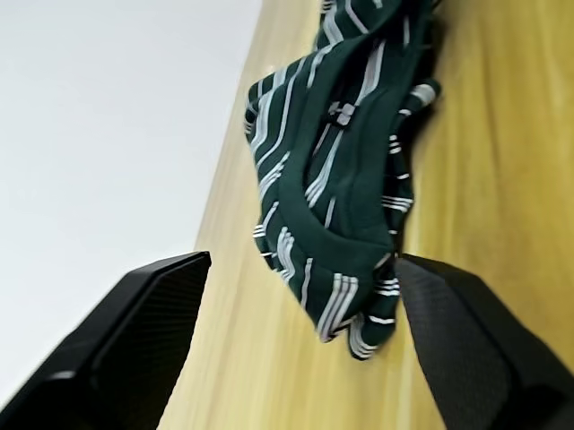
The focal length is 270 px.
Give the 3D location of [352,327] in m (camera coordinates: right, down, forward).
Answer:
(0.035, 0.054, 0.156)

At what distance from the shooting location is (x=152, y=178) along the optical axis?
698mm

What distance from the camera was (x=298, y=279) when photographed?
0.481 ft

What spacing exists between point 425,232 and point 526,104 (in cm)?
7.2

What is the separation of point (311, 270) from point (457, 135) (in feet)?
0.352

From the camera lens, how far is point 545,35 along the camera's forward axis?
4.83 inches

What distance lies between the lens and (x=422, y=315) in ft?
0.252

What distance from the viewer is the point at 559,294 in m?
0.094

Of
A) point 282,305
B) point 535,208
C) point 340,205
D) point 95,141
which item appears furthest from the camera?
point 95,141

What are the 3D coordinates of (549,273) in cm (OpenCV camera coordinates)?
(9.4, 1.5, 9.8)

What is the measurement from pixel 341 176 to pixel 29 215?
769mm

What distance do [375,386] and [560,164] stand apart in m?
0.129

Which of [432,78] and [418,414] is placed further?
[432,78]

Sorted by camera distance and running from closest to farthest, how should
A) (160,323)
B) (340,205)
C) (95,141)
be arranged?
1. (160,323)
2. (340,205)
3. (95,141)

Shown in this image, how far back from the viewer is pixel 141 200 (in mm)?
694

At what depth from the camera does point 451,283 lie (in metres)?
0.065

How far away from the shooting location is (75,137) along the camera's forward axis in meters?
0.631

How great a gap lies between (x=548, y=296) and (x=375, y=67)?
14.0 cm

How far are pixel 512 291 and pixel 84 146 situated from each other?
32.04 inches

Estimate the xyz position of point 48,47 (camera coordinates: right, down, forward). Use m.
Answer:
(-0.548, -0.421, 0.600)

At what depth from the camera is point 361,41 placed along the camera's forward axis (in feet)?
0.505

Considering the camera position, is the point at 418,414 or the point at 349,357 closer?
the point at 418,414
